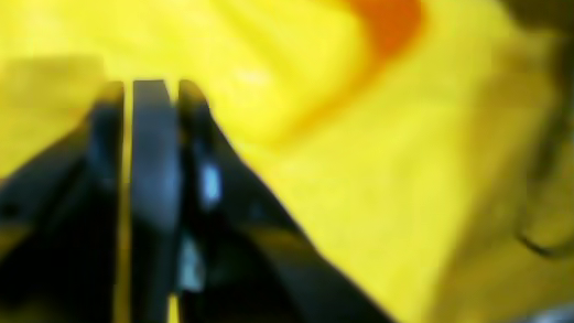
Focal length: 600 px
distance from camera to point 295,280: 0.07 m
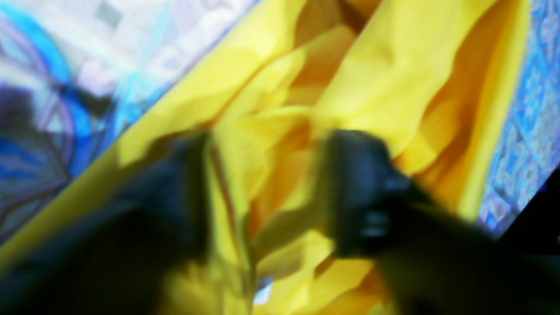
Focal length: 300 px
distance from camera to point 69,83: 0.10 m
